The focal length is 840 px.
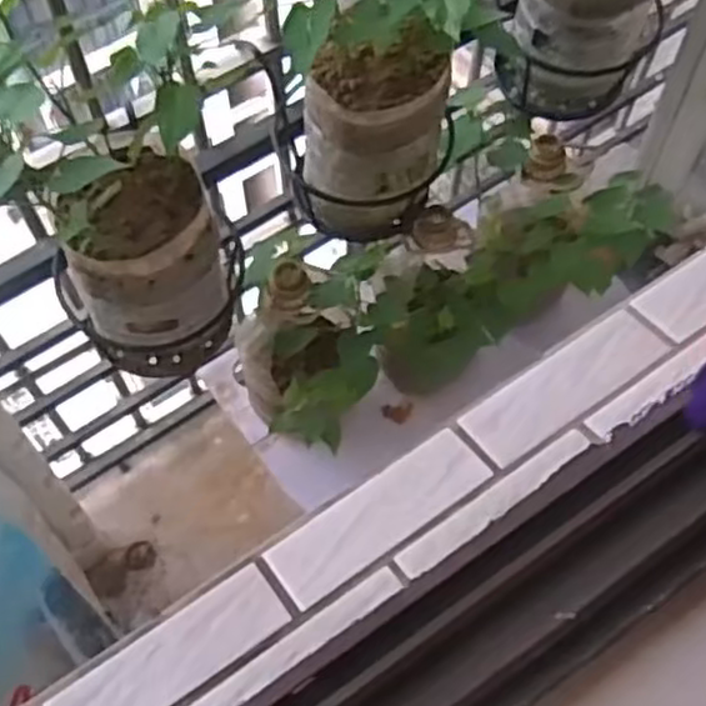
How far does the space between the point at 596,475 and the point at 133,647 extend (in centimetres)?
29.2

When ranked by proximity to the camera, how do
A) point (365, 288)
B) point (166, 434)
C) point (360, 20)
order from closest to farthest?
1. point (360, 20)
2. point (365, 288)
3. point (166, 434)

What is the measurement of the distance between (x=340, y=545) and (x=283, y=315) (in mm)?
584

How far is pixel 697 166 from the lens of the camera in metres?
1.212

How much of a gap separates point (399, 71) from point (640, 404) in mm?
511

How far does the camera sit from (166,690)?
1.477ft

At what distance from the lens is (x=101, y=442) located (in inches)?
57.09

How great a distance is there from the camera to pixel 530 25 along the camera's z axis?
1124 millimetres

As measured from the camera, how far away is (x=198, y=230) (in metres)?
0.822

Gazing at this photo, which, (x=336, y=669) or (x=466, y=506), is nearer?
(x=336, y=669)

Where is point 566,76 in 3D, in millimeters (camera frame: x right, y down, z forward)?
(280, -363, 1157)

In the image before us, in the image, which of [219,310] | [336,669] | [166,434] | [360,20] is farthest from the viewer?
[166,434]

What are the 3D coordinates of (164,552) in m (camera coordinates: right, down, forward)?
(-0.334, 0.353, 1.435)

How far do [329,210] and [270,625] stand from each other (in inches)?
26.22

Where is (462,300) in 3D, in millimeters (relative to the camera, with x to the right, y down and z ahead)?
(147, -69, 1162)

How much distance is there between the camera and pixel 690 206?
4.118 ft

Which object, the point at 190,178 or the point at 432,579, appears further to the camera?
the point at 190,178

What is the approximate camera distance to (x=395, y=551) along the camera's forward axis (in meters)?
0.489

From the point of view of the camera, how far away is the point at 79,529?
130.5cm

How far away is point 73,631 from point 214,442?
1.922 ft

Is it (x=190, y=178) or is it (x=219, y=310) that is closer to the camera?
(x=190, y=178)

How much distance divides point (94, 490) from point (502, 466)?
42.66 inches

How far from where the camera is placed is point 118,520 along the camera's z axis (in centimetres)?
143.9
